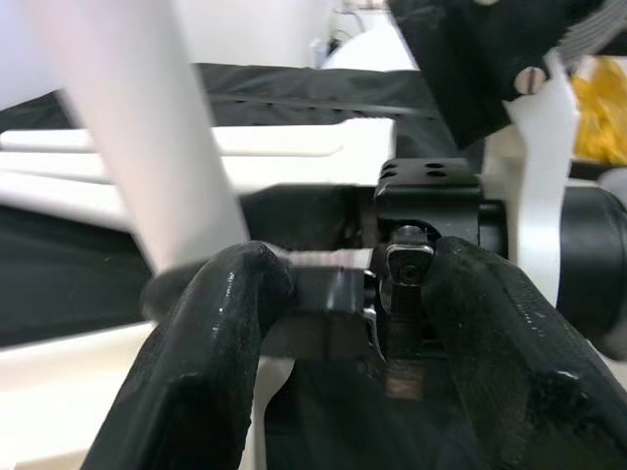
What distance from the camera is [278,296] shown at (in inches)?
3.65

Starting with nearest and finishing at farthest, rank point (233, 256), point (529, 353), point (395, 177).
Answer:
point (529, 353) < point (233, 256) < point (395, 177)

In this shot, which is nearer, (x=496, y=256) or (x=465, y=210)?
(x=496, y=256)

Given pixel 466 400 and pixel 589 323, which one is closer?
pixel 466 400

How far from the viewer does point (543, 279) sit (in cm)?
10.5

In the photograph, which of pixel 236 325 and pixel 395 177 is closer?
pixel 236 325

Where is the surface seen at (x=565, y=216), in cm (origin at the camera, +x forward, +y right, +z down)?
(10.9, 6.8, -0.5)

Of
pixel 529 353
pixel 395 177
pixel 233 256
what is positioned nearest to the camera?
pixel 529 353

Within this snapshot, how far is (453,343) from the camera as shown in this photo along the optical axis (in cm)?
8.0

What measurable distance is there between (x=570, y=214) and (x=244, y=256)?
0.295ft

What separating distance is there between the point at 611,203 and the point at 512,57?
0.185 feet

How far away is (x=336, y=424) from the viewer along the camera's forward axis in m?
0.19

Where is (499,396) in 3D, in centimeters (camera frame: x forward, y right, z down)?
(6.4, 2.9, 2.6)

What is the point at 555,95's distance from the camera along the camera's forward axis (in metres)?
0.09

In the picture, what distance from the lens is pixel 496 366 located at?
6.5cm

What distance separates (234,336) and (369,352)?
4.8cm

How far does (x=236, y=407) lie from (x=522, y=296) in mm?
51

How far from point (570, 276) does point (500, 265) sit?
0.149 ft

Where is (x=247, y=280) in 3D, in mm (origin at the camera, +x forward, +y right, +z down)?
(76, -13, 9)

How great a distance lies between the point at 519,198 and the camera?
0.10m

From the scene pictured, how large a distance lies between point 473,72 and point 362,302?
0.06 metres

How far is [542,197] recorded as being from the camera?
0.328 ft

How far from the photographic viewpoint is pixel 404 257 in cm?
9.5
